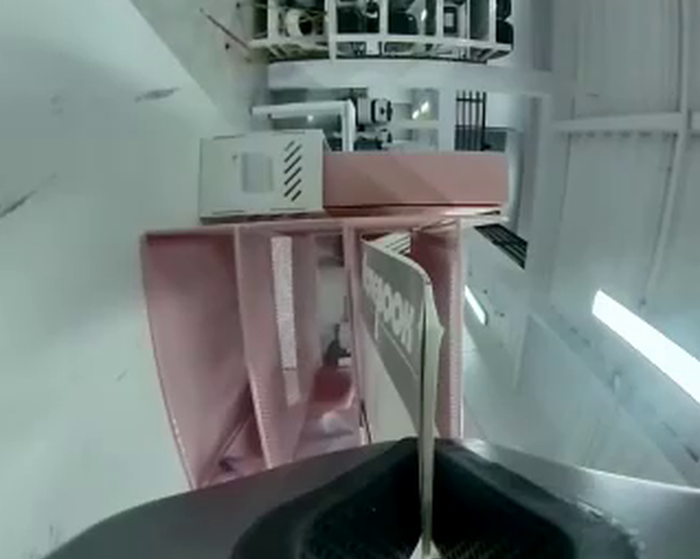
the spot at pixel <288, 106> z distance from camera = 238 cm
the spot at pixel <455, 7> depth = 215 cm
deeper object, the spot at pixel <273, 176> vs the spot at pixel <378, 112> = The spot at pixel <378, 112>
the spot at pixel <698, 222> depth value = 130 cm
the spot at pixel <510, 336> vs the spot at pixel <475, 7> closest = The spot at pixel <475, 7>
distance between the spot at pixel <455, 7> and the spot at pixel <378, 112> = 220 cm
